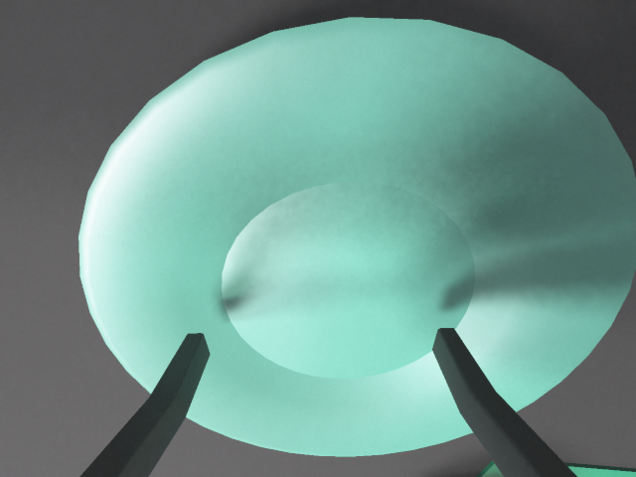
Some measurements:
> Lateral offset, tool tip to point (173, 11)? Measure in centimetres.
left 3.9 cm
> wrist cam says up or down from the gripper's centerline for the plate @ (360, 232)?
up
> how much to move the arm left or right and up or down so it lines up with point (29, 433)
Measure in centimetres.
left 19.0 cm, down 11.2 cm
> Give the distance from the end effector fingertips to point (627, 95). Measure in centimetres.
approximately 12.5 cm
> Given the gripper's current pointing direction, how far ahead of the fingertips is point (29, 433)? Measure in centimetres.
approximately 2.1 cm
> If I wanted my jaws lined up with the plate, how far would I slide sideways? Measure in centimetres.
right 1.4 cm
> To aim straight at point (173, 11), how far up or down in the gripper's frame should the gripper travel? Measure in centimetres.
up 10.4 cm
